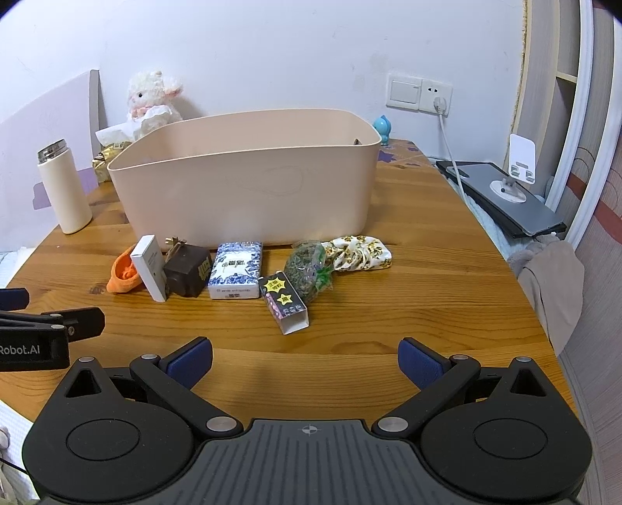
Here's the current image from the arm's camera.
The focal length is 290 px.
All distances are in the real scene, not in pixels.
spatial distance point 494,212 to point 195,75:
75.6 cm
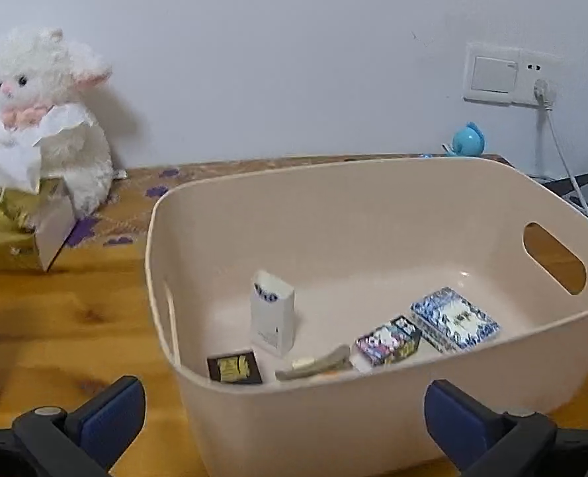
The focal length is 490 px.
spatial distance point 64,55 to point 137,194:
19.9 cm
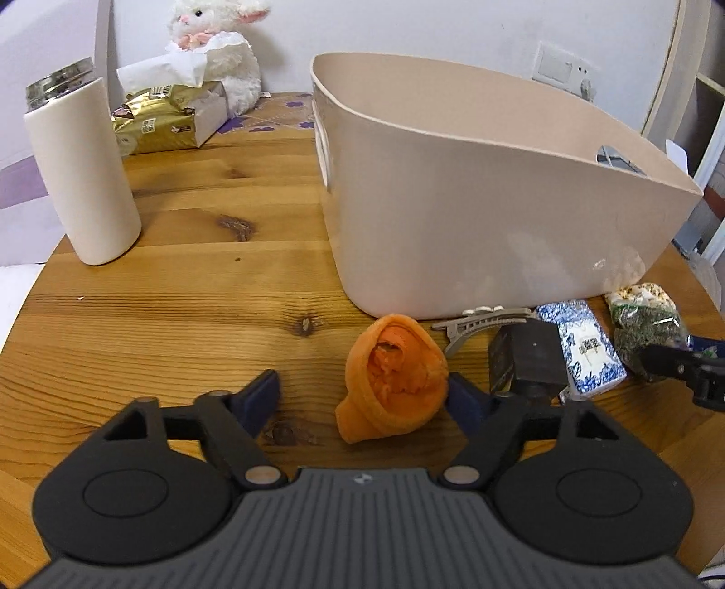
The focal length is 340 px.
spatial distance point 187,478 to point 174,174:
34.1 cm
